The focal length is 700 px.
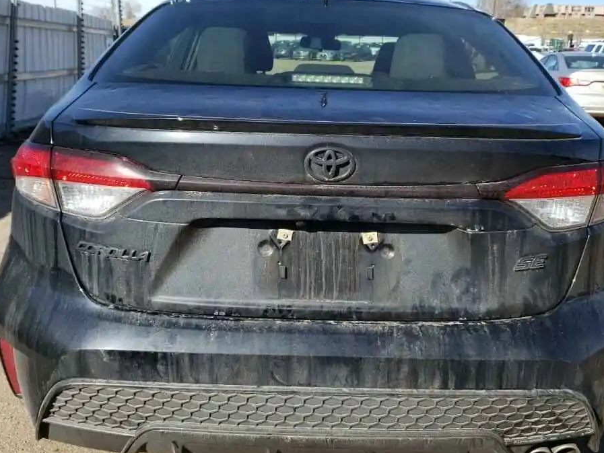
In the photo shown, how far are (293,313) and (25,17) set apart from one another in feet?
35.1

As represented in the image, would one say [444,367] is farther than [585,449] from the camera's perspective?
No

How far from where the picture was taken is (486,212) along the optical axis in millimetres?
1890

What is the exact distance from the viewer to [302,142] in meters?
1.88

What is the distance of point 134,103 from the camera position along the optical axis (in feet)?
6.87

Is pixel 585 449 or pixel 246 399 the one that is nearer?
pixel 246 399

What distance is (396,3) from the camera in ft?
10.2

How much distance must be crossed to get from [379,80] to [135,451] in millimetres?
1458

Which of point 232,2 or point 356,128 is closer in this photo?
point 356,128

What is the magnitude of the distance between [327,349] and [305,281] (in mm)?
193

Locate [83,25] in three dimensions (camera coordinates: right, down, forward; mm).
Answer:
(-4448, -4107, 14428)

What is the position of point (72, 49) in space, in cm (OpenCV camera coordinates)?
(-448, -346, 1380)

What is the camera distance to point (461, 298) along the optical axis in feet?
6.32

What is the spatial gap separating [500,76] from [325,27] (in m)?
0.74

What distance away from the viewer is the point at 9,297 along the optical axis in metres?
2.13

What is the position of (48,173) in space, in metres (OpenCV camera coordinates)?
(-0.71, -0.15, 1.99)

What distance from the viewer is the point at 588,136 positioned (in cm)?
202

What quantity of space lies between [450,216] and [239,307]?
63cm

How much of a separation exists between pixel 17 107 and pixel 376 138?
34.6 ft

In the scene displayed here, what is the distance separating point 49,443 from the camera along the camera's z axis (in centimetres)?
281

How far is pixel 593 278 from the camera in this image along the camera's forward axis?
2015 millimetres
